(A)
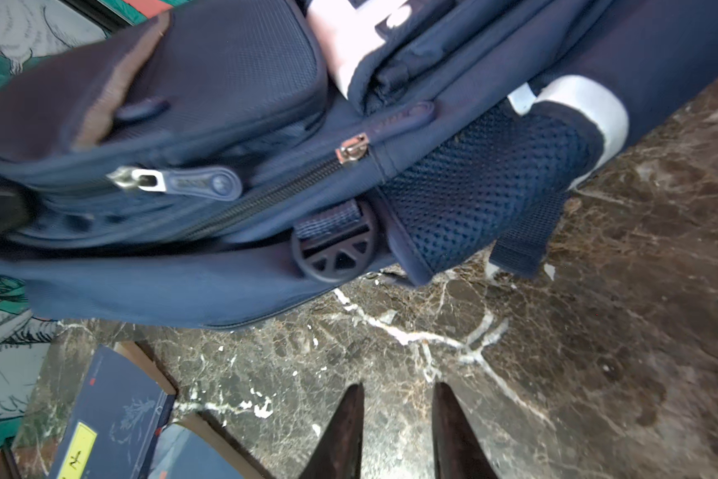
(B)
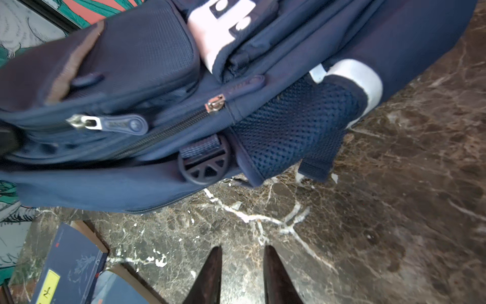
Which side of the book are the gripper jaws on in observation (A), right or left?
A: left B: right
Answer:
B
